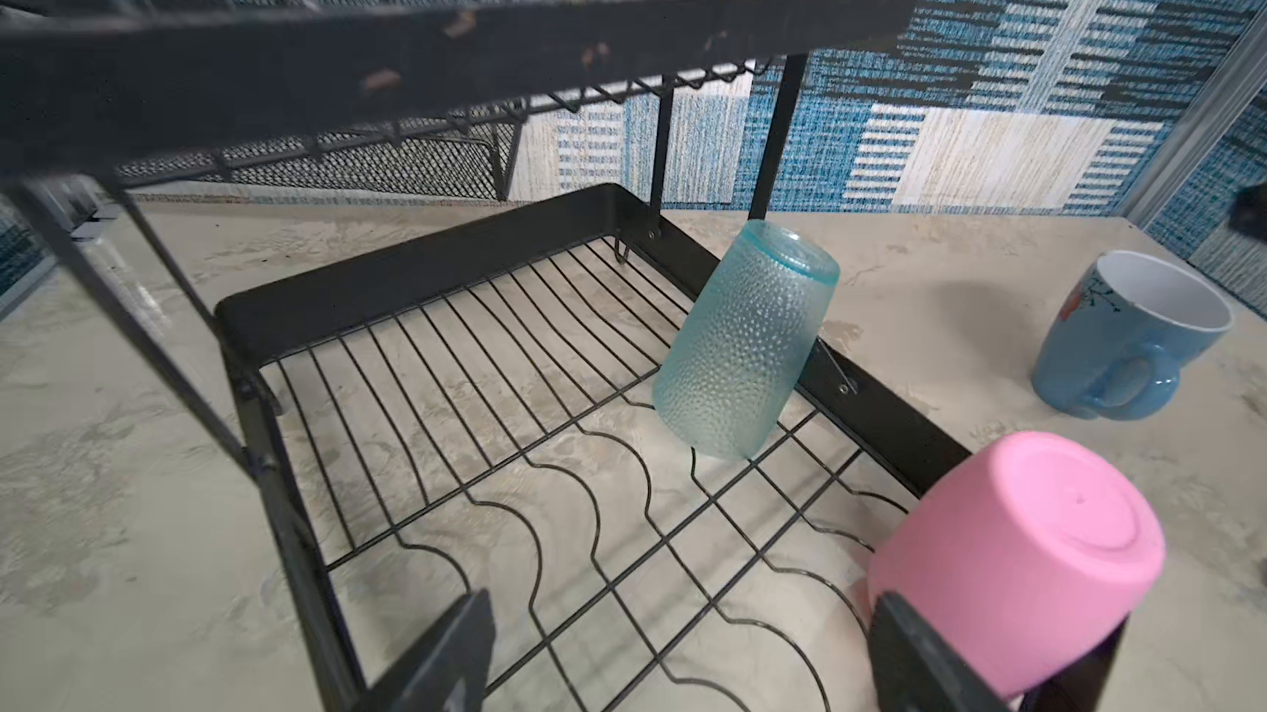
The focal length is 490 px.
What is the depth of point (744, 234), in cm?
27.7
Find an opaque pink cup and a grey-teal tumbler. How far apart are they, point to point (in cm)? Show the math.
Opaque pink cup: at (1023, 556), depth ~ 17.4 cm
Grey-teal tumbler: at (733, 365), depth ~ 28.5 cm
Offset across the image ~ 10.8 cm
Depth offset = 28.5 - 17.4 = 11.1 cm
Total distance = sqrt(offset across the image**2 + depth offset**2) = sqrt(10.8**2 + 11.1**2) = 15.5 cm
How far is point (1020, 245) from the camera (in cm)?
55.5
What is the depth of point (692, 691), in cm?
22.3
